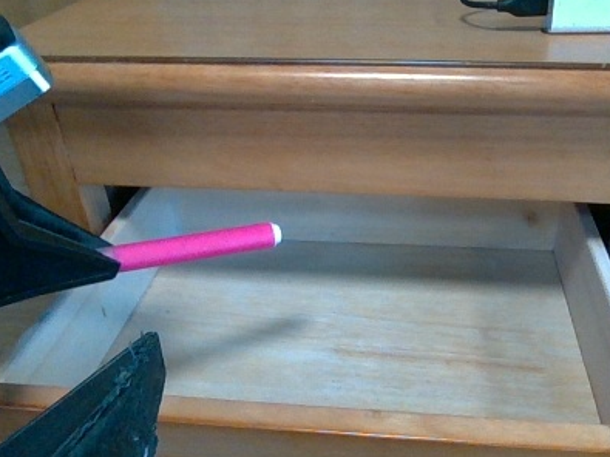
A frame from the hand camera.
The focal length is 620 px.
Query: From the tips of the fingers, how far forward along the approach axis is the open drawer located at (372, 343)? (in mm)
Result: 260
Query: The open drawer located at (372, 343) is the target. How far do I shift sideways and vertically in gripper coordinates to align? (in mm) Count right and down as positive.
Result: (3, 234)
